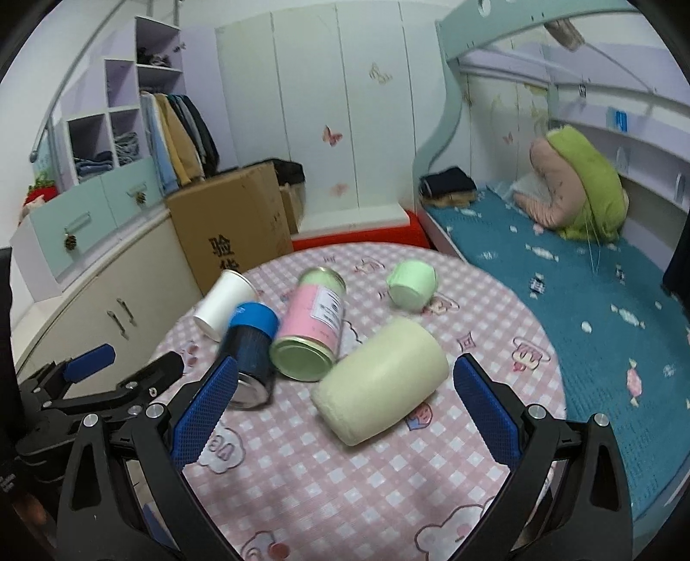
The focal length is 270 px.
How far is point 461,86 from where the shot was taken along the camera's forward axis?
1226mm

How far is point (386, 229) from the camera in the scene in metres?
1.397

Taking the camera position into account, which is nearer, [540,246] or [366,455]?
[366,455]

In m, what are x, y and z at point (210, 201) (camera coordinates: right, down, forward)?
(-0.532, -0.317, 0.937)

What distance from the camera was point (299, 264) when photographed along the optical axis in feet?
1.641

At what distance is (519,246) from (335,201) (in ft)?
3.751

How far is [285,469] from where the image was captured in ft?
0.623

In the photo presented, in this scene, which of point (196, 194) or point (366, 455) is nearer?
point (366, 455)

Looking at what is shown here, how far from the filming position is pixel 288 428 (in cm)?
22.7

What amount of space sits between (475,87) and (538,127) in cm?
58.4

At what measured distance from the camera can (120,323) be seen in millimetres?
642

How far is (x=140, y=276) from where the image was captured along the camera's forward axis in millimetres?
793

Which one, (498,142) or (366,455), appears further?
(498,142)

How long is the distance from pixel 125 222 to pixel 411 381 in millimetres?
1166

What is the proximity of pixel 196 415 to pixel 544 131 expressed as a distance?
2283mm

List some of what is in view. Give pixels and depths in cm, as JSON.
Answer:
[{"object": "pink-green can", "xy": [312, 330], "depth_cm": 25.3}, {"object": "blue-black can", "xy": [248, 353], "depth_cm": 24.3}, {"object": "pink checked cloth", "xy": [367, 496], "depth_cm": 16.2}, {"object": "blue mattress", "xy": [560, 268], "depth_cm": 79.6}, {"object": "small green cup", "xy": [411, 284], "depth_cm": 31.8}, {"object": "white paper cup", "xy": [222, 304], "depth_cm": 33.7}]

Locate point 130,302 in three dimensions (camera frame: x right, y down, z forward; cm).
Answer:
(-76.2, 7.7, 72.3)

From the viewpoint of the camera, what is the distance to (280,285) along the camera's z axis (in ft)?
1.470
